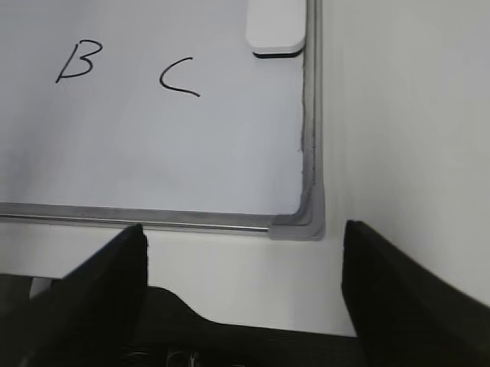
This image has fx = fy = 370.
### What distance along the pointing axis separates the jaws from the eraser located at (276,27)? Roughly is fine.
31 cm more.

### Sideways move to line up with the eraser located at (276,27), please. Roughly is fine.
4 cm to the right, roughly.

